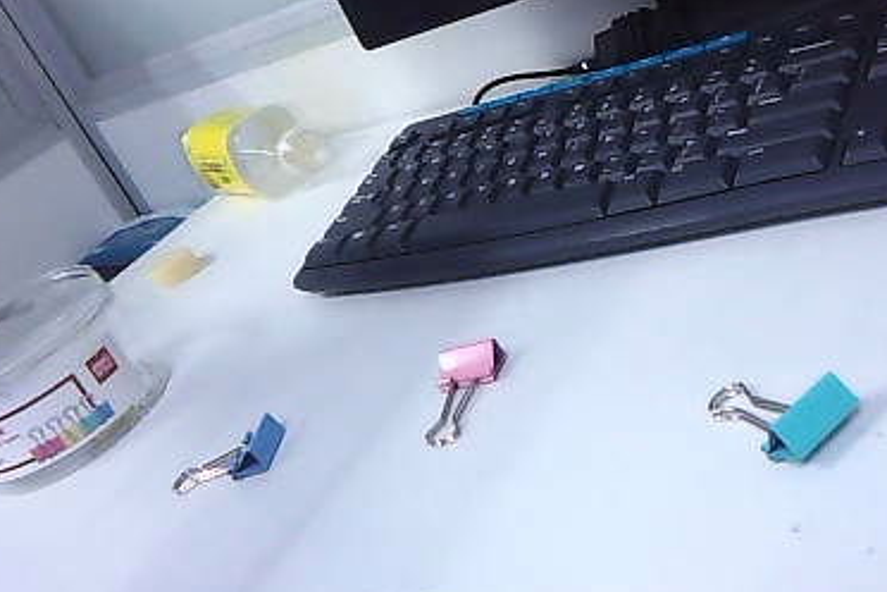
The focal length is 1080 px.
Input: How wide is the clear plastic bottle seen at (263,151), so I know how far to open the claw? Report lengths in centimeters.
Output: 5.7 cm
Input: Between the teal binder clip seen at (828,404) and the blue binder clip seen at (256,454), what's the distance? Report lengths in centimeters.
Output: Looks like 23.5 cm.
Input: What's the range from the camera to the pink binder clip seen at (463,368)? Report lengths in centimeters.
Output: It's roughly 41.4 cm from the lens.
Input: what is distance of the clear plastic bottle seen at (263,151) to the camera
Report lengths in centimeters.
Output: About 72.0 cm from the camera.
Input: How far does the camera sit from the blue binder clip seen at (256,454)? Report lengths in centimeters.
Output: Roughly 43.2 cm from the viewpoint.
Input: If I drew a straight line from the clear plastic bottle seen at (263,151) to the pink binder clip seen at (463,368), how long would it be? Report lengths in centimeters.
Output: Approximately 35.3 cm.
